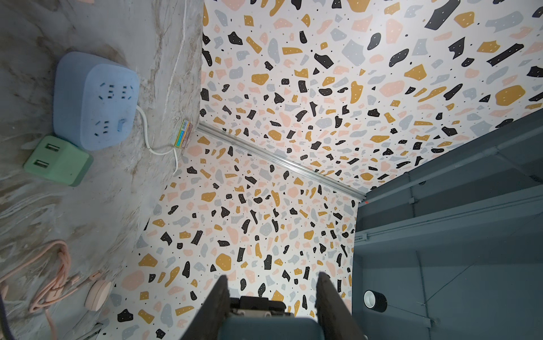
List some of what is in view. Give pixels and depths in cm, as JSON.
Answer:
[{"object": "block", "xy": [183, 134], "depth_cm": 60.6}, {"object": "green USB adapter", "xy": [58, 160], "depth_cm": 19.7}, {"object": "blue power strip", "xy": [94, 99], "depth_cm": 20.6}]

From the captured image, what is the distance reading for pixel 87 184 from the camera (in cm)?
28.4

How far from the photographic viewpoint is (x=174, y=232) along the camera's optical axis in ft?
2.295

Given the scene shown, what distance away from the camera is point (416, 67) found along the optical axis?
521 millimetres

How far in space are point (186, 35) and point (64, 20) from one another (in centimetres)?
29.3

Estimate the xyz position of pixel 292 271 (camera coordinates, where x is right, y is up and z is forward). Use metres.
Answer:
(0.108, -0.388, 0.833)

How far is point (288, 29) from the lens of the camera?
1.657ft

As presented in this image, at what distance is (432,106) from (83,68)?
0.825 m

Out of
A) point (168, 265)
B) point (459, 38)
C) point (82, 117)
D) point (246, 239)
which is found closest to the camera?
point (82, 117)

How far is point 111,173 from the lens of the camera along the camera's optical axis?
331 millimetres

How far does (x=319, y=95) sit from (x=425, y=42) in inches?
11.08

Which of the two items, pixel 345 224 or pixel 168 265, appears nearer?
pixel 168 265

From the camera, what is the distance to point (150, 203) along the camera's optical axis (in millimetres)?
587

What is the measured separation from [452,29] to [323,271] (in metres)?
0.877

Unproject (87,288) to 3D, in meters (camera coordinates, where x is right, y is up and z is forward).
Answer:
(-0.368, -0.211, 0.386)

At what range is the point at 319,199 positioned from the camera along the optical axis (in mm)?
1021

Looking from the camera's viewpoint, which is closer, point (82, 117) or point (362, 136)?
point (82, 117)

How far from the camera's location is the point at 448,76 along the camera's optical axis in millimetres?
526
